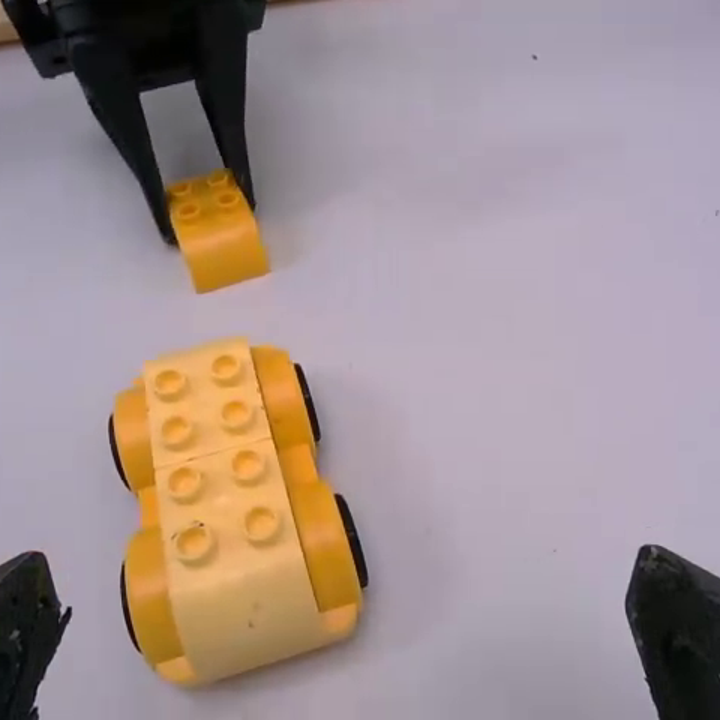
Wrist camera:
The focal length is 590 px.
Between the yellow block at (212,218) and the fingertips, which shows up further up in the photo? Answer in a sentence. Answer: The yellow block at (212,218) is further up in the photo.
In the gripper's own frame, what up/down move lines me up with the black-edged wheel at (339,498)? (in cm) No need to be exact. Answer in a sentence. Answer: The TCP, moving up or down in gripper coordinates to center on the black-edged wheel at (339,498), needs to go 3 centimeters down.
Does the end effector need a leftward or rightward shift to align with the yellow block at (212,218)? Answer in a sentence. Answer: With the gripper as reference, the yellow block at (212,218) sits to the left.
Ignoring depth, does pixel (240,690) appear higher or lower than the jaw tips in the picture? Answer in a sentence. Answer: In the picture, pixel (240,690) appears lower than the jaw tips.
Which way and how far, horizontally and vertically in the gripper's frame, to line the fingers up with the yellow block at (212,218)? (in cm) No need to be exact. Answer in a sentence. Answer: Aligning the claw with the yellow block at (212,218) in the gripper's frame takes 5 centimeters left and 2 centimeters up.
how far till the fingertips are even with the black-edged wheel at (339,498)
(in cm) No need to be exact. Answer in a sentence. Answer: The approach-axis offset between the TCP and the black-edged wheel at (339,498) is 6 centimeters.
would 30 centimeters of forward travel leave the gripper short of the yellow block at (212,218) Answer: No
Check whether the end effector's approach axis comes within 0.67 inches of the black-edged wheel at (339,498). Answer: No
